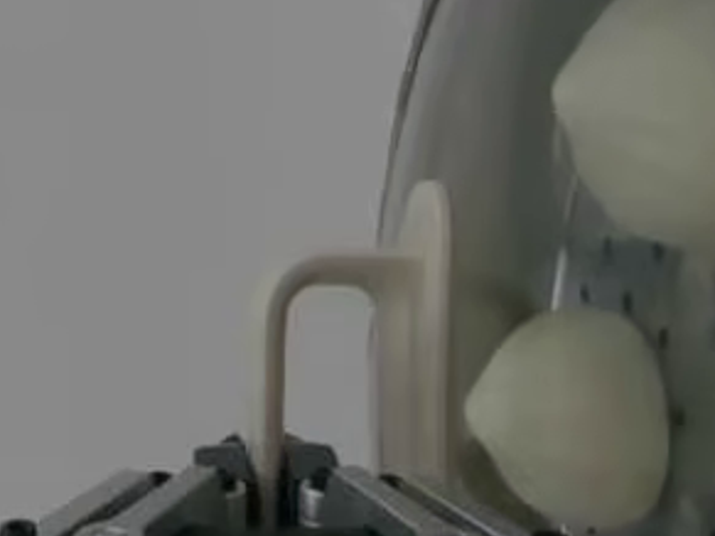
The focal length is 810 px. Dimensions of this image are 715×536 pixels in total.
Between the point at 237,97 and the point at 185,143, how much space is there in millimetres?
47

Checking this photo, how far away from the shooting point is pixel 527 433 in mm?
278

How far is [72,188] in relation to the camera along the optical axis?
1.713 feet

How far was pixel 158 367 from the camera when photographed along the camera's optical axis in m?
0.528

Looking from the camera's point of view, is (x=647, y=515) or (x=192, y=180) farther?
(x=192, y=180)

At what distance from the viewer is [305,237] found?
548 millimetres

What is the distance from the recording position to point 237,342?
539mm

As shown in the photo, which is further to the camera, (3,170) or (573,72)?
(3,170)

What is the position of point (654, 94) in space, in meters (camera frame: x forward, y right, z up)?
(0.217, 0.074, 0.044)

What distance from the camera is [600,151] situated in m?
0.233

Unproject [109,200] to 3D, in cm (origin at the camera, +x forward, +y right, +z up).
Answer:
(52.6, -16.8, 4.5)

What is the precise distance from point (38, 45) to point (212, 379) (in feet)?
0.832

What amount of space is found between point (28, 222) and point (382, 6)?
27.9 centimetres

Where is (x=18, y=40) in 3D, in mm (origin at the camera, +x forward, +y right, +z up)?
(513, -228, 153)

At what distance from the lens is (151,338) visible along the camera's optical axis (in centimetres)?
52.8

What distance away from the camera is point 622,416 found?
268mm

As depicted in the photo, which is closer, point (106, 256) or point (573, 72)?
point (573, 72)

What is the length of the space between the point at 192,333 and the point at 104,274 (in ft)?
0.234

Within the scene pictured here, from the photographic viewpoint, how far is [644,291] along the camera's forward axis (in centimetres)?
28.8

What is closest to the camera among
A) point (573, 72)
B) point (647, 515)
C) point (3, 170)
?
point (573, 72)

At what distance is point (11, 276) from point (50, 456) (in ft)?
0.401

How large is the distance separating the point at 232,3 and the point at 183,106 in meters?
0.077

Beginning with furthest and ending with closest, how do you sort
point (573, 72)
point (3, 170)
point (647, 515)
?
point (3, 170)
point (647, 515)
point (573, 72)
